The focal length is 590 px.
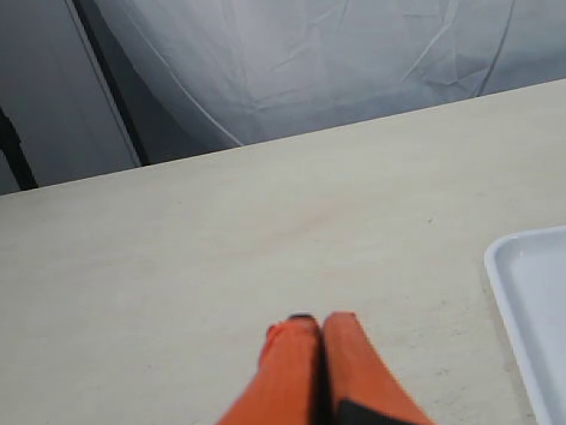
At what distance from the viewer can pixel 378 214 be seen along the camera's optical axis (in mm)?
530

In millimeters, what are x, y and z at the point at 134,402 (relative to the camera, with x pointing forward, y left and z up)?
(399, 97, -125)

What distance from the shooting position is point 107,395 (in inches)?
16.17

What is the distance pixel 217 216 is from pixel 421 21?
0.368 meters

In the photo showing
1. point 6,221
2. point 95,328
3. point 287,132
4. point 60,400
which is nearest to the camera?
point 60,400

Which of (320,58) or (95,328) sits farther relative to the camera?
(320,58)

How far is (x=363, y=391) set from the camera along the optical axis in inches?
3.35

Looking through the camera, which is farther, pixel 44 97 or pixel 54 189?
pixel 44 97

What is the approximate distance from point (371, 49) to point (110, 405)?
0.535m

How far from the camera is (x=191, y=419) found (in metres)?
0.375

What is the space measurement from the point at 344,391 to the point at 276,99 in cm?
72.6

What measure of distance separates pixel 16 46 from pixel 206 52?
30.1cm

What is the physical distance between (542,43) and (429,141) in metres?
0.242

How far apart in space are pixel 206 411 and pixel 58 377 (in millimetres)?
128

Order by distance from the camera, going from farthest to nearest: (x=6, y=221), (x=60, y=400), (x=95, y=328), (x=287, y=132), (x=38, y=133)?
(x=38, y=133) > (x=287, y=132) > (x=6, y=221) > (x=95, y=328) > (x=60, y=400)

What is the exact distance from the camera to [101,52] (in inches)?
32.11

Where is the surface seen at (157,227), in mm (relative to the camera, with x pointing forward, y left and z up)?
(600, 125, -15)

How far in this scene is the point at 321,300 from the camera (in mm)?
440

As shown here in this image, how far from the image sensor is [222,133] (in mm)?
834

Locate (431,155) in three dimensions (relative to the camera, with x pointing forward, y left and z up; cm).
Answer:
(60.5, -15.4, 5.9)

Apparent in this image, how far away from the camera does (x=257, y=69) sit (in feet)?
2.522

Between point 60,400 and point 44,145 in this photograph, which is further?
point 44,145

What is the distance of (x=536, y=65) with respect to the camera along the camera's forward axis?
0.754 meters
